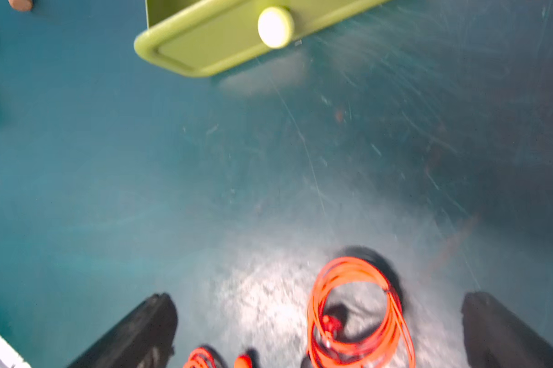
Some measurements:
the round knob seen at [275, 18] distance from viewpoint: 19.7 centimetres
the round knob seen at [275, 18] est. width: 2.4 centimetres
